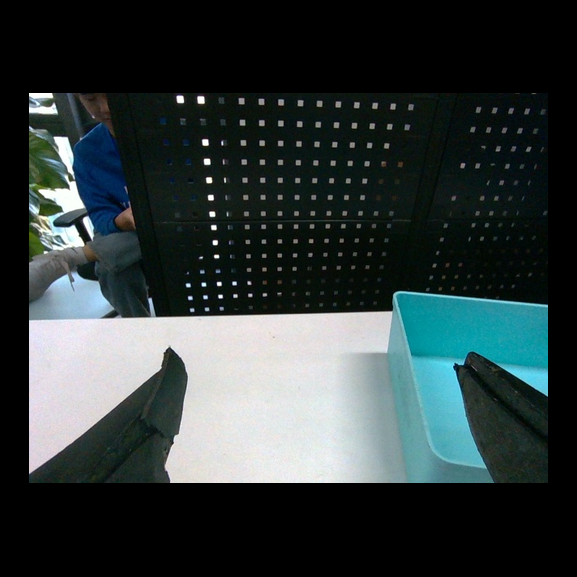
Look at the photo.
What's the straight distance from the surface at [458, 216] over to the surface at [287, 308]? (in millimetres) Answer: Estimated: 477 mm.
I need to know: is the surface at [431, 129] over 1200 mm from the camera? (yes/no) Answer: No.
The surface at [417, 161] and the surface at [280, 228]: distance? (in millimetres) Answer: I get 331 mm.
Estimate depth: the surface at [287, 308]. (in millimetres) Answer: The camera is 870 mm from the surface at [287, 308].
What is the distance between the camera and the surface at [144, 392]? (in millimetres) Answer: That's 79 mm.
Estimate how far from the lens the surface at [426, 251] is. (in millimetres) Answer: Roughly 825 mm.
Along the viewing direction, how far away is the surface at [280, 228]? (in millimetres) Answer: Looks like 755 mm.
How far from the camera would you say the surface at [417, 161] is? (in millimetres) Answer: It's roughly 703 mm from the lens.
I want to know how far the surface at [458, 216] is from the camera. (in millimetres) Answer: Approximately 783 mm.
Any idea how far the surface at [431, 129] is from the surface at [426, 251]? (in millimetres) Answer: Somewhere around 280 mm.
